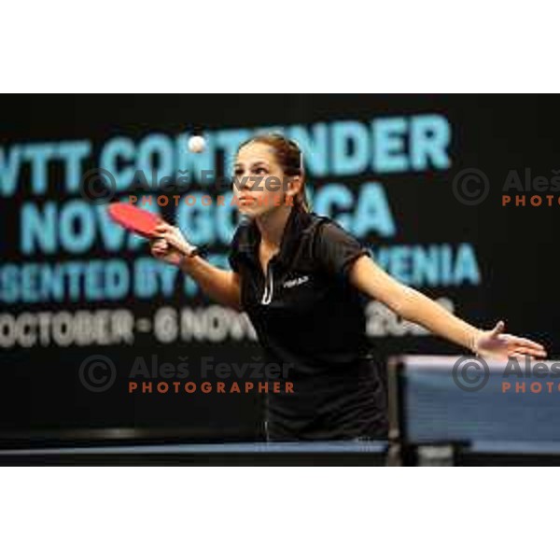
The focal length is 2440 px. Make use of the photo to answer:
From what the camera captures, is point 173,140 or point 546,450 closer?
point 546,450

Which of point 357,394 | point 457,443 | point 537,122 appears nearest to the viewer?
point 457,443

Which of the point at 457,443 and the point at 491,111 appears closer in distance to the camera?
the point at 457,443

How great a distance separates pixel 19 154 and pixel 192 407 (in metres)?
1.88

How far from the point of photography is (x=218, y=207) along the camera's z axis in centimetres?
1432

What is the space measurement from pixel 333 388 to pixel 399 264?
6451 mm

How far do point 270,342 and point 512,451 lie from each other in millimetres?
1571

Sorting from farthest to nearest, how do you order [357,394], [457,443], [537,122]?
[537,122], [357,394], [457,443]

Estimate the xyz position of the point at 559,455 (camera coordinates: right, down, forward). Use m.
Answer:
(0.68, 0.43, 5.96)

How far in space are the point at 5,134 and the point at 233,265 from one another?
294 inches

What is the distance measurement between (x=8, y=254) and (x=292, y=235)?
7814 mm

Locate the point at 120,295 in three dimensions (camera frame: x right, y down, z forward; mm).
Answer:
(-949, 92, 14539)

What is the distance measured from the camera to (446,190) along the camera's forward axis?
1359cm

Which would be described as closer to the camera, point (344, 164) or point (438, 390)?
point (438, 390)

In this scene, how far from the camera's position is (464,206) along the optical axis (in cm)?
1356

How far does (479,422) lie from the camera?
23.8 feet

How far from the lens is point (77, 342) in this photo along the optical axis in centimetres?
1476

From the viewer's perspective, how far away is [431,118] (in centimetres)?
1358

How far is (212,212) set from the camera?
47.0 ft

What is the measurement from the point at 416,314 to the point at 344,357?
407mm

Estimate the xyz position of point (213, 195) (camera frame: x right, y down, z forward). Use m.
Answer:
(-0.39, -0.50, 14.34)

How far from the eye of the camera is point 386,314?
44.9 ft

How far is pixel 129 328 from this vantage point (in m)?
14.6
